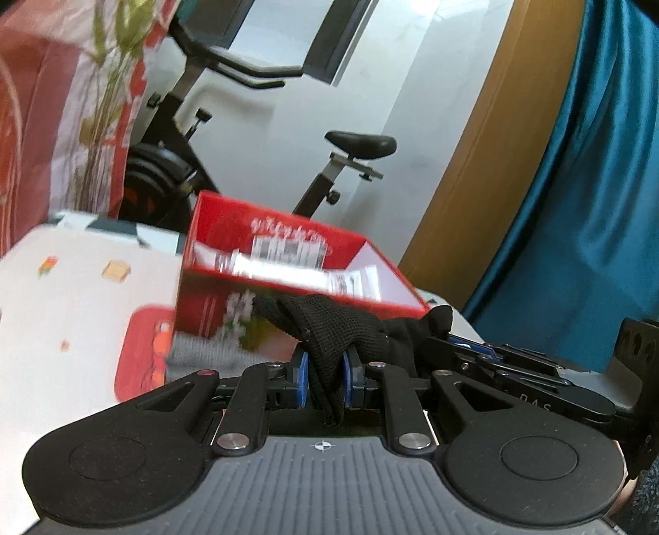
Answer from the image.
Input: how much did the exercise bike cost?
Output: Can't tell the bike's price from a photo.
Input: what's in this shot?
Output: A black gripper holds a dark cloth in front of a red box on a white table, with an exercise bike and a teal curtain behind.
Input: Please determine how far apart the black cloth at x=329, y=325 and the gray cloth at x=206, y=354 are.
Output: About 18.7 cm.
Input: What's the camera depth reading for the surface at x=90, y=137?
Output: About 45.6 cm.
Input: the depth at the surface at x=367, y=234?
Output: About 120.8 cm.
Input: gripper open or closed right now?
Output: It's mostly closed, with the jaws pinched around a dark cloth.
